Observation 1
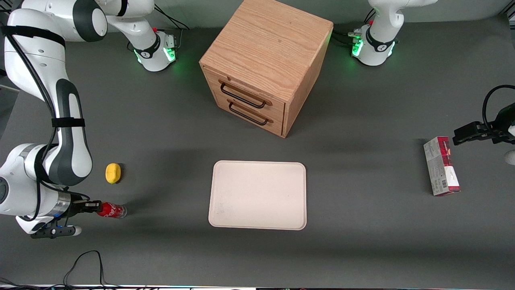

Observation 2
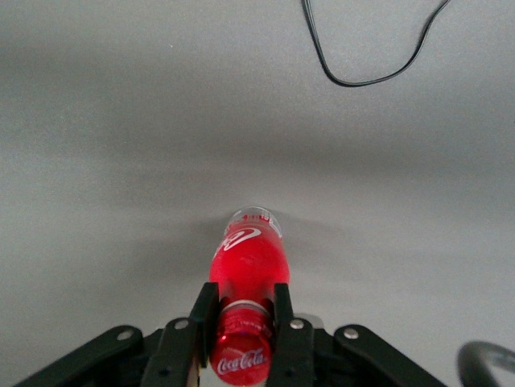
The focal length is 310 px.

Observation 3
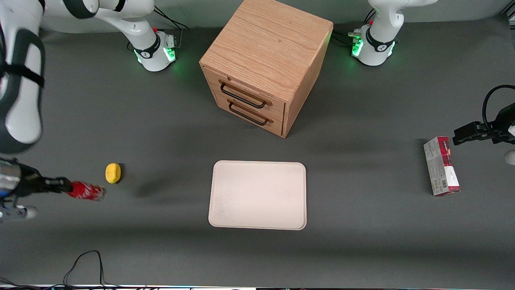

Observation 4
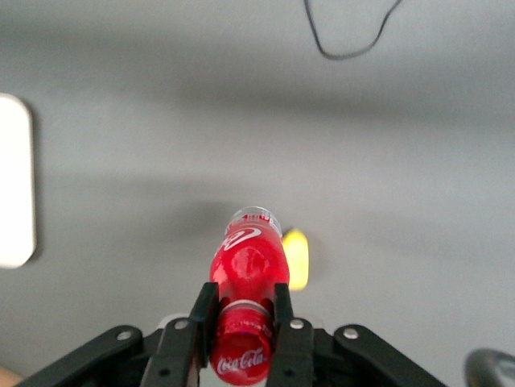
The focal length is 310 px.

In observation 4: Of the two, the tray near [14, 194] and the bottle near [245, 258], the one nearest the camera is the bottle.
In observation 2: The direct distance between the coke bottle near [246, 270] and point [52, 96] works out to 251 mm.
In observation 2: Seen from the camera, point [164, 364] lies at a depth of 82 mm.
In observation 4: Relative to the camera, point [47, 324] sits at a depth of 529 mm.
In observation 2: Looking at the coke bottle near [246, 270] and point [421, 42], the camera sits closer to the coke bottle near [246, 270].
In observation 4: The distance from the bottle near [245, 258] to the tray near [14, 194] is 492 mm.
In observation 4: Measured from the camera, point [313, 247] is 497 mm away.
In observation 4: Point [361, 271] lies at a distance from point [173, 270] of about 306 mm.
